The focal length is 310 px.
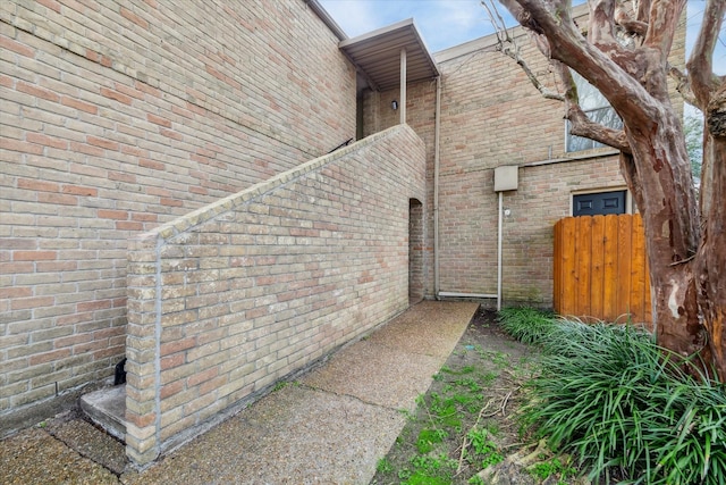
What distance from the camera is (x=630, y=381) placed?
1.95 metres

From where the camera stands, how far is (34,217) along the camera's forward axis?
2.25m

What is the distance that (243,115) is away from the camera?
4.07 meters

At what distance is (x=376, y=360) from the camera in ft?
11.3

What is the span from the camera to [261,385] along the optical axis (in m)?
2.61

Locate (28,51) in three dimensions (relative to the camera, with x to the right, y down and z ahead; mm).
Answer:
(-2458, -1402, 2254)

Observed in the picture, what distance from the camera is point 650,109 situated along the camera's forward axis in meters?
2.07

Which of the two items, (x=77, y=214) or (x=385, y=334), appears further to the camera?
(x=385, y=334)

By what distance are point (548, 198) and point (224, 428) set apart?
20.9 feet

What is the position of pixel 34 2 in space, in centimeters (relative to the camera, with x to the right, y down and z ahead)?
(-248, -180, 231)

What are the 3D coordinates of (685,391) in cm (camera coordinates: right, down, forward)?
(191, 88, 181)

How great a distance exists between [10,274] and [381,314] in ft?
12.9

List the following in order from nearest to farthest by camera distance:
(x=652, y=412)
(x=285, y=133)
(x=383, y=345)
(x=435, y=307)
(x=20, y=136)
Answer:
(x=652, y=412) → (x=20, y=136) → (x=383, y=345) → (x=285, y=133) → (x=435, y=307)

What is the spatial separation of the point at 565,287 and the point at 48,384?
621 centimetres

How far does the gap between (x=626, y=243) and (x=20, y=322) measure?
21.6 feet

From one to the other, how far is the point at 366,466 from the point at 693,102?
4.27 m

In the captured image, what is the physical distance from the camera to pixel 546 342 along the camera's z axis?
12.0 ft

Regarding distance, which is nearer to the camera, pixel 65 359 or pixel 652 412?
pixel 652 412

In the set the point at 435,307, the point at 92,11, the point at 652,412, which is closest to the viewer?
the point at 652,412

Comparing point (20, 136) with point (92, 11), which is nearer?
point (20, 136)

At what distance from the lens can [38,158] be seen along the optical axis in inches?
89.4

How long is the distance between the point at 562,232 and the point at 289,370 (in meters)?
4.76

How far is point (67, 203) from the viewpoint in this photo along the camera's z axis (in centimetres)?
242
